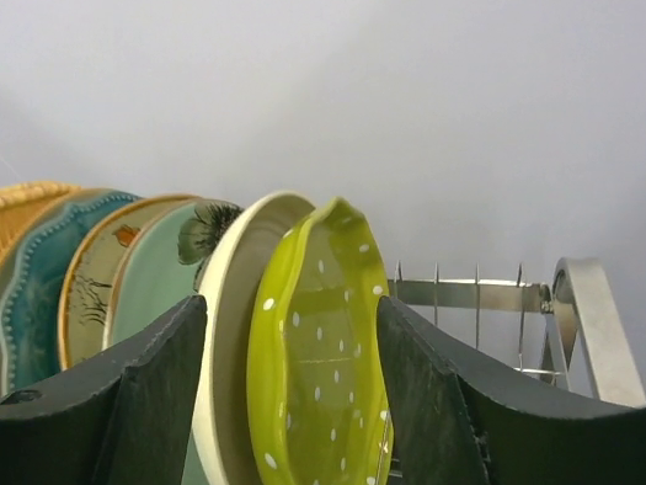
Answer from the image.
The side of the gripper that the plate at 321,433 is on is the right.
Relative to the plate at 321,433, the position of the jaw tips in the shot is higher.
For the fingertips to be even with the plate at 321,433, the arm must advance 1.0 centimetres.
